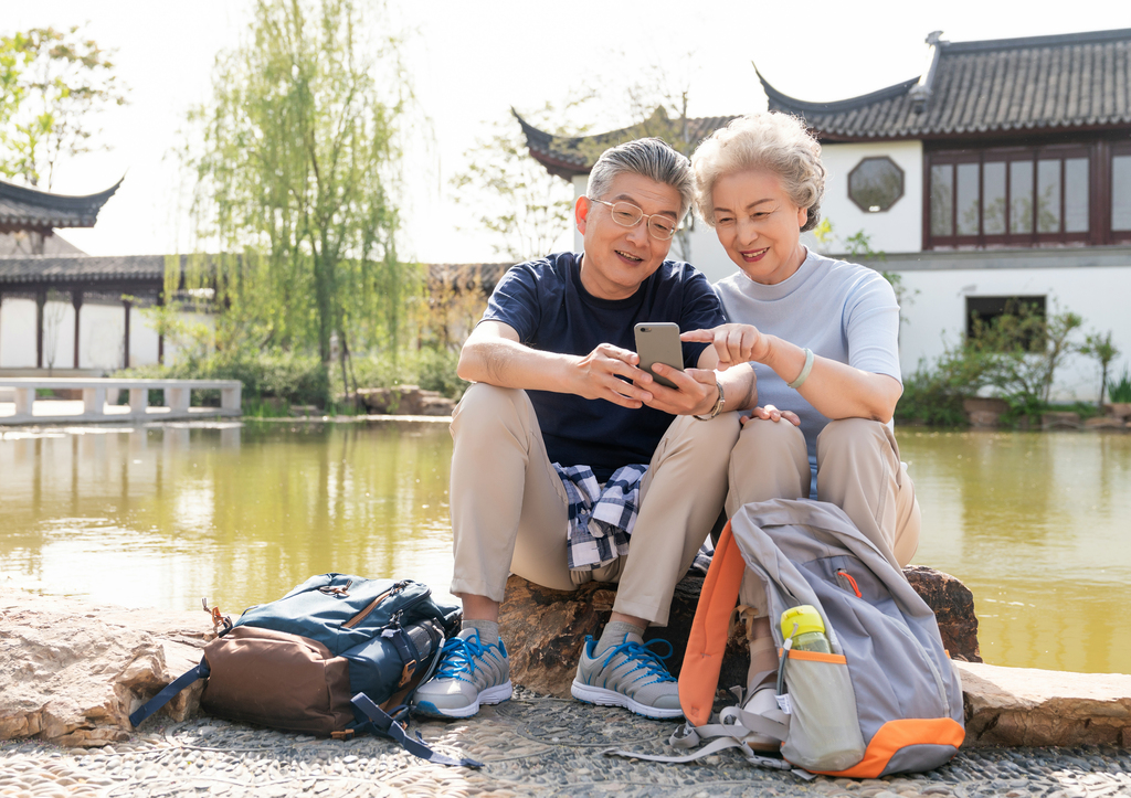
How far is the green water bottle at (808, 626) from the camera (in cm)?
146.2
